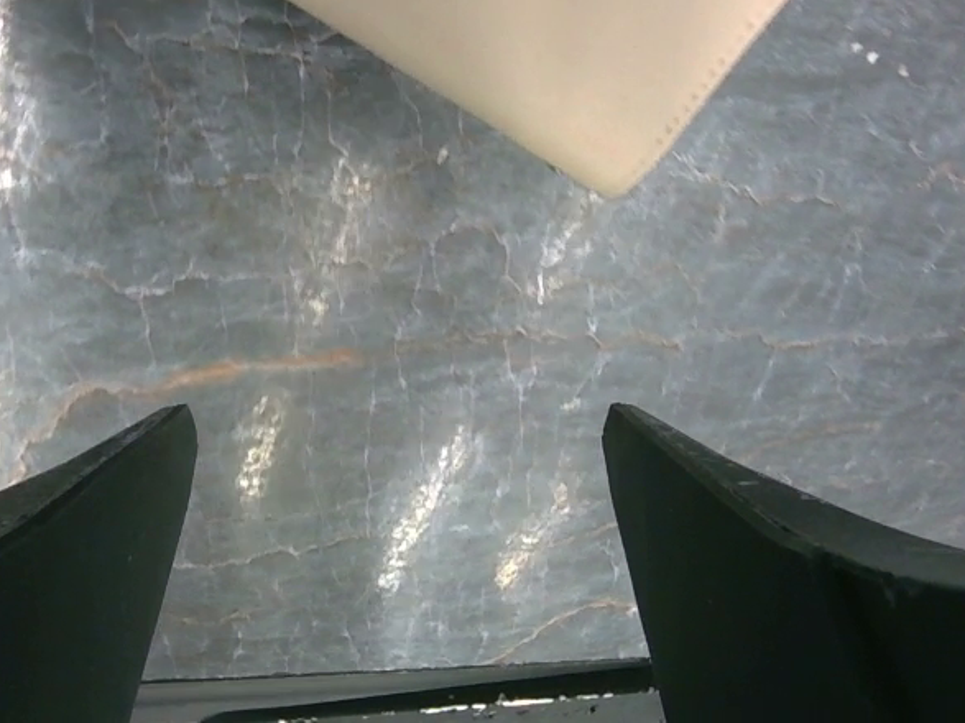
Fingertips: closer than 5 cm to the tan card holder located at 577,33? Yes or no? no
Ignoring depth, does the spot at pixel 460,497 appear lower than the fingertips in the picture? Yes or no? yes
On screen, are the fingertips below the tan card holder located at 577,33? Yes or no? yes
